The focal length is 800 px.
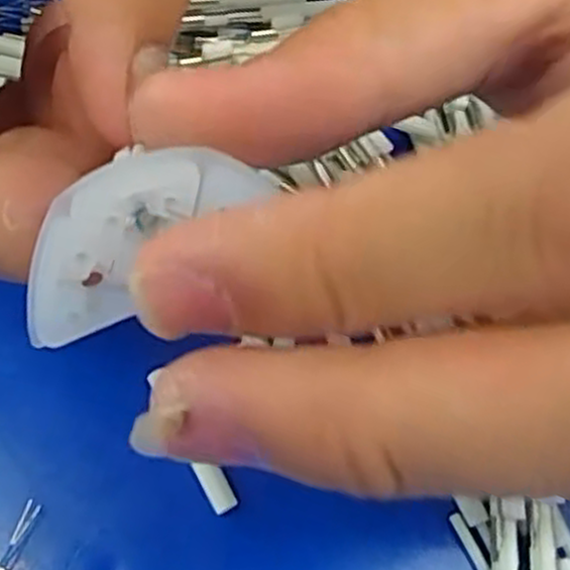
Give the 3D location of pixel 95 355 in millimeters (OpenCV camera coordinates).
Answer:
(-44, 16, 181)

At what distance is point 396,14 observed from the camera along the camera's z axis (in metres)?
0.108

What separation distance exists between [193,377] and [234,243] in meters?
0.016

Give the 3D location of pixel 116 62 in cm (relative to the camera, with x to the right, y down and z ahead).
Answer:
(-2.5, -3.3, 11.3)

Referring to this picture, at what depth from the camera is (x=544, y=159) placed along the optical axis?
78 mm

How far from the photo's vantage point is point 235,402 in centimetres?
8.7

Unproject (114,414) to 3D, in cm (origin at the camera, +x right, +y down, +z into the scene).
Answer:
(-3.9, 2.9, 17.7)

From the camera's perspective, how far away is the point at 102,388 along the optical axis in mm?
178

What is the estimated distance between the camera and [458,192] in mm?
79

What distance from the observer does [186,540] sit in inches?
6.68

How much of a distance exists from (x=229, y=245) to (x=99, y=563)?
106 mm

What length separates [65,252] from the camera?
10.0 centimetres

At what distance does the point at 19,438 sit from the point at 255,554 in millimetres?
56

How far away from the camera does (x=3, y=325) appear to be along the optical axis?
7.15 inches

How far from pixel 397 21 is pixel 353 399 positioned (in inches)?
2.12

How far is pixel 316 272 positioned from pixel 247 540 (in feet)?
0.338

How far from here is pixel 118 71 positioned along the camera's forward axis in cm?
11.3
